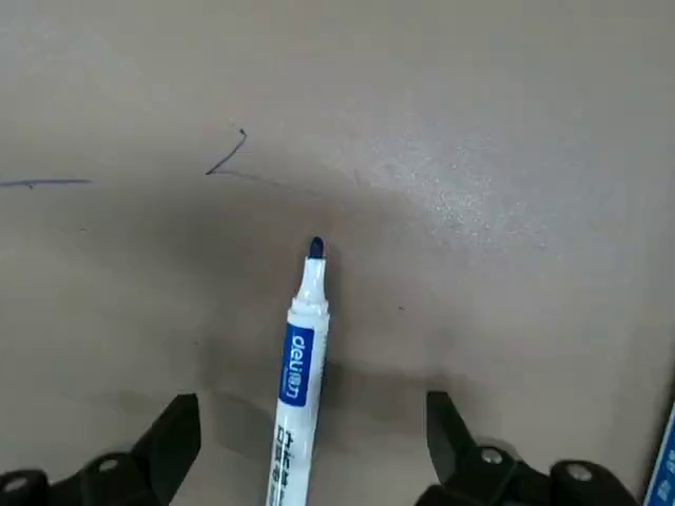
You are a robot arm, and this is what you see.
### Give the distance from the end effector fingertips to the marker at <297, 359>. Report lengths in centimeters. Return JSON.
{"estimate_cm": 2.6}

